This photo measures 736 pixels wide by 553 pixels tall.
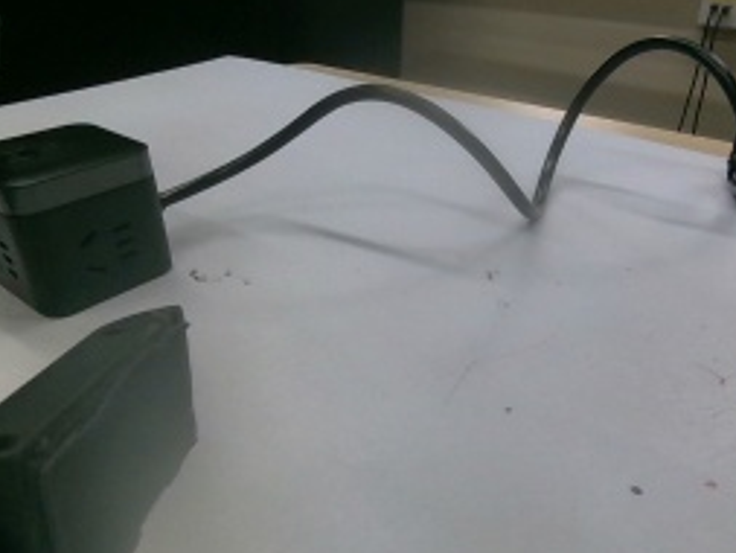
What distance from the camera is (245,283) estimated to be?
277 millimetres

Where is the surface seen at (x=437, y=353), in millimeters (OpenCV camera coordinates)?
(26, 28, 229)

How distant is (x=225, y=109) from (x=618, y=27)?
3.822 feet

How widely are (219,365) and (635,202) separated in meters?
0.235

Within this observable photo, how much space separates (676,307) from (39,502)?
0.246 metres

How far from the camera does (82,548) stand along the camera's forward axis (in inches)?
2.28

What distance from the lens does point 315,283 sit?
0.274 m

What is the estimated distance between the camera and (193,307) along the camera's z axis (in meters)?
0.264

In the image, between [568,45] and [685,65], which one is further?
[568,45]

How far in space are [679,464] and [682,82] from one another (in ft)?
4.491

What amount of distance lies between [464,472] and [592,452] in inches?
1.56

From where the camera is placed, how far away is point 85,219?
25.0 cm

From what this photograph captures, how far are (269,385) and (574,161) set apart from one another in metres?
0.261

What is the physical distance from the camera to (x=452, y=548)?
0.159 m

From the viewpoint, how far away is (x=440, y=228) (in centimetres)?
31.5

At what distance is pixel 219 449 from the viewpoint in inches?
7.63

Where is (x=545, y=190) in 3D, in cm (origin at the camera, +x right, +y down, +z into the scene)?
(9.7, -4.7, 33.9)

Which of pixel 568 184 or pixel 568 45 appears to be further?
pixel 568 45

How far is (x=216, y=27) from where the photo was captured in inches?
44.57

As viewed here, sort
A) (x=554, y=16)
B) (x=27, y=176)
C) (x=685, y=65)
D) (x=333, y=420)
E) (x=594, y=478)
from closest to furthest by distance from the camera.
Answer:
(x=594, y=478), (x=333, y=420), (x=27, y=176), (x=685, y=65), (x=554, y=16)

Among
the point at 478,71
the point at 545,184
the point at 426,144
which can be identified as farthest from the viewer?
the point at 478,71

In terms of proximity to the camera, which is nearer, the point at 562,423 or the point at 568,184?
the point at 562,423

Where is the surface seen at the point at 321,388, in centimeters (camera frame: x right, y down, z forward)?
(-1.5, 3.8, 21.5)
